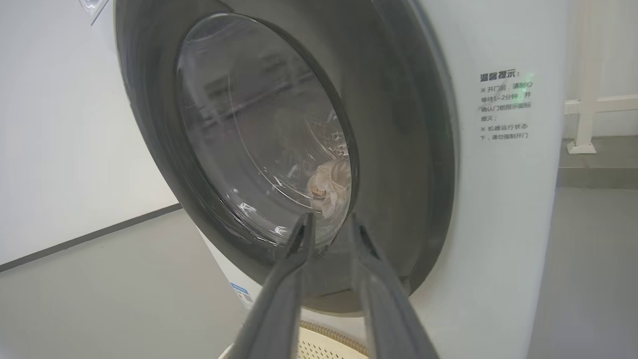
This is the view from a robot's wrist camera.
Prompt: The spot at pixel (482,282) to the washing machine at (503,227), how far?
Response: 0.078 m

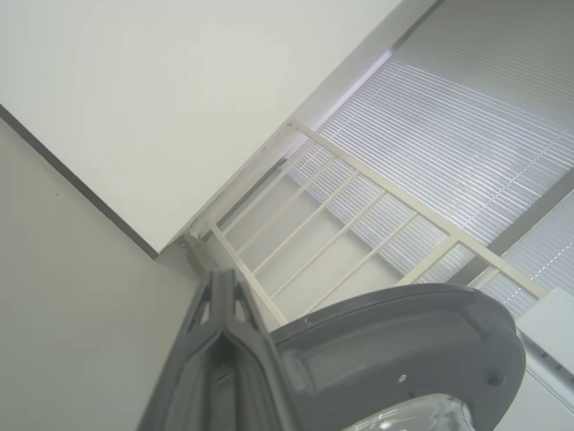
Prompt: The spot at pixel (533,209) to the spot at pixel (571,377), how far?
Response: 1.113 m

